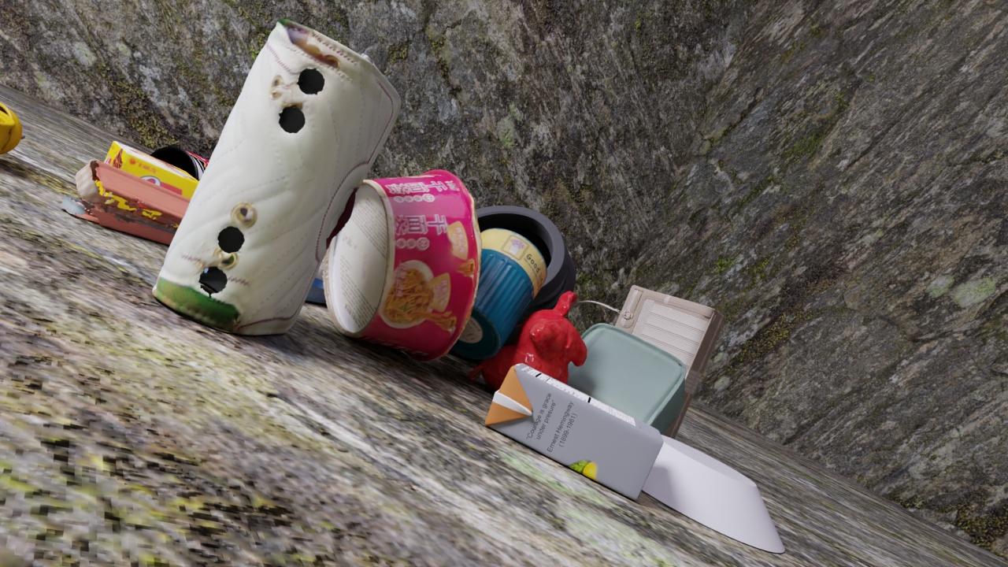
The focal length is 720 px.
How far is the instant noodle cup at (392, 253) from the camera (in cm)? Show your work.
Edges: (431, 170), (430, 360)
Physical size ≈ 17.0 cm
Apparent size = sqrt((431 - 430)^2 + (360 - 170)^2) = 190 px
Depth = focal length * physical size / apparent size = 720 * 17.0 / 190 = 64.4 cm
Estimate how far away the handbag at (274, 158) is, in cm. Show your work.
Edges: (348, 47), (207, 325)
Physical size ≈ 21.9 cm
Apparent size = sqrt((348 - 207)^2 + (325 - 47)^2) = 312 px
Depth = focal length * physical size / apparent size = 720 * 21.9 / 312 = 50.5 cm
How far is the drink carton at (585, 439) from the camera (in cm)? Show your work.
Edges: (496, 392), (651, 469)
Physical size ≈ 13.3 cm
Apparent size = sqrt((651 - 496)^2 + (469 - 392)^2) = 173 px
Depth = focal length * physical size / apparent size = 720 * 13.3 / 173 = 55.4 cm
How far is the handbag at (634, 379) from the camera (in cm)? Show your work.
Edges: (581, 337), (684, 391)
Physical size ≈ 12.3 cm
Apparent size = sqrt((684 - 581)^2 + (391 - 337)^2) = 116 px
Depth = focal length * physical size / apparent size = 720 * 12.3 / 116 = 76.3 cm
